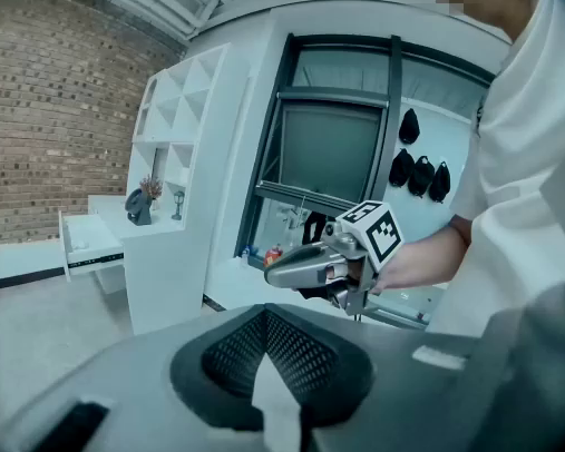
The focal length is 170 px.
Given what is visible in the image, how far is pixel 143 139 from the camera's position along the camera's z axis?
3.246 feet

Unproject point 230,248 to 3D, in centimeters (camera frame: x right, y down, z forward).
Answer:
(-45.4, 20.2, 140.9)

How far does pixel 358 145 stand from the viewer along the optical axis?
3.668 ft

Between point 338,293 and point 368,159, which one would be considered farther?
point 368,159

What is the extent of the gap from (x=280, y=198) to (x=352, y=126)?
30.39 inches

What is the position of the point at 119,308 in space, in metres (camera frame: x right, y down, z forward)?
(-1.222, 0.656, 0.855)

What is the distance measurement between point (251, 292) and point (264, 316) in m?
1.195

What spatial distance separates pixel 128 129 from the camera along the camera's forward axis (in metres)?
1.077

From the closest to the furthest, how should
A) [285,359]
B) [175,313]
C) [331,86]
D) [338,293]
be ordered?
[285,359]
[338,293]
[175,313]
[331,86]

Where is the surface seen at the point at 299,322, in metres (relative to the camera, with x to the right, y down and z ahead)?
(0.010, 0.053, 0.086)

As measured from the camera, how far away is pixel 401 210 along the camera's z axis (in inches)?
42.85

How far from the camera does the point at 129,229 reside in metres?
0.654

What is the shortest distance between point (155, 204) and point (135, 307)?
74.0 cm

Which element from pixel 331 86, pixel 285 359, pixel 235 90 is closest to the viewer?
pixel 285 359

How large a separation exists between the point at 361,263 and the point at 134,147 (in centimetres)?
187.0

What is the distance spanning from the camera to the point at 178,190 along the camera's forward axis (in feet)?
3.130

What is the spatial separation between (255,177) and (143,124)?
117.6cm

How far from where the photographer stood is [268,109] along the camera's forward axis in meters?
1.223

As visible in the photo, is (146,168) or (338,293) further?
(146,168)

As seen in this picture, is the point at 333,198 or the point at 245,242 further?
the point at 245,242

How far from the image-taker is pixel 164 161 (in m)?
1.311

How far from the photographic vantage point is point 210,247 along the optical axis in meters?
1.203

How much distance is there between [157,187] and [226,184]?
1.670 ft
